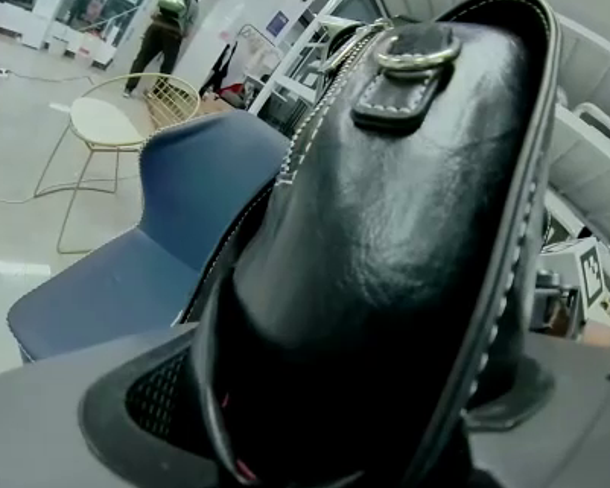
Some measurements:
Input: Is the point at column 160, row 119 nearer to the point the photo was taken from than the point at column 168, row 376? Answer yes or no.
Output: No.
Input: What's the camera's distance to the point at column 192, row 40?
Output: 99.9 inches.
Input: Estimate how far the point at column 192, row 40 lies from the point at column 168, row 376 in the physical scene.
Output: 170.9 inches.
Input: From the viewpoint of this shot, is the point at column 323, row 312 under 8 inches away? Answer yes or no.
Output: Yes.
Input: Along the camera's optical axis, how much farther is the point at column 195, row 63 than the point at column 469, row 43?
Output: 108.6 inches.
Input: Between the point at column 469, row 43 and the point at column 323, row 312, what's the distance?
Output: 5.1 inches.
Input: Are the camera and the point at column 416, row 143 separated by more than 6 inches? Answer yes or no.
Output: No.
